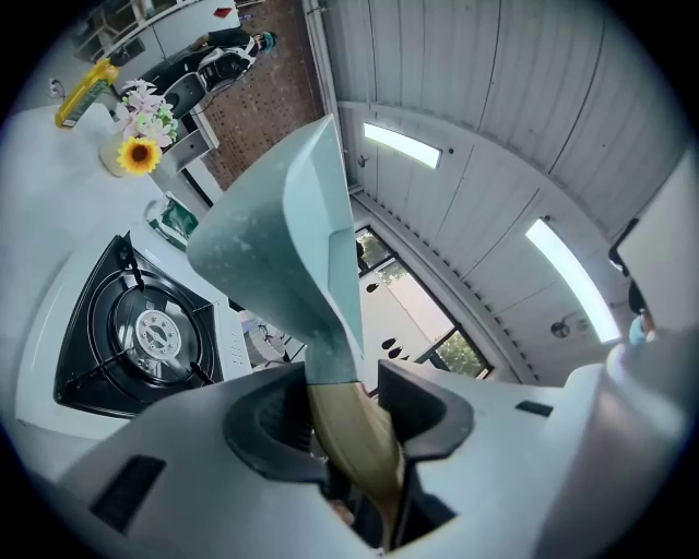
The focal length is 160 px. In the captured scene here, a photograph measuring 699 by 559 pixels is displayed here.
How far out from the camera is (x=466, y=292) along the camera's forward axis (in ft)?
7.39

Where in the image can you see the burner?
(147, 333)

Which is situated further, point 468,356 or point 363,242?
point 363,242

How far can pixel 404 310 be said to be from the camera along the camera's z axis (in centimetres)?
265.9

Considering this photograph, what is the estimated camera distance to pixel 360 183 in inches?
135.88

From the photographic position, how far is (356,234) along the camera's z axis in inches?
135.64

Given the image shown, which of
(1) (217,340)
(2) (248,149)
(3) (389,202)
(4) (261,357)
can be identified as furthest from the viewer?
(3) (389,202)

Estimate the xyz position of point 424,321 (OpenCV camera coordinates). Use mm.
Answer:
(1258, 686, 2535)

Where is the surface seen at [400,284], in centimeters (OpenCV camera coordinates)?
(94.3, 8.0, 288.7)

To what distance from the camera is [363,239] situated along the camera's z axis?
338.2 centimetres

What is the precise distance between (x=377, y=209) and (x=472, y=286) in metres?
2.29

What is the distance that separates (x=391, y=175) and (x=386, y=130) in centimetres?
97.7

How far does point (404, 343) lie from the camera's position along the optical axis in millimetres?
2409

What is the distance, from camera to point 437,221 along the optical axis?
2191 millimetres

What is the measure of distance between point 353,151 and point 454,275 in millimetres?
3076

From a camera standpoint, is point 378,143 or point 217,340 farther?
point 378,143

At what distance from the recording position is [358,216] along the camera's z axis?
338.2 centimetres

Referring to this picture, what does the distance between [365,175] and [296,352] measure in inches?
139.12
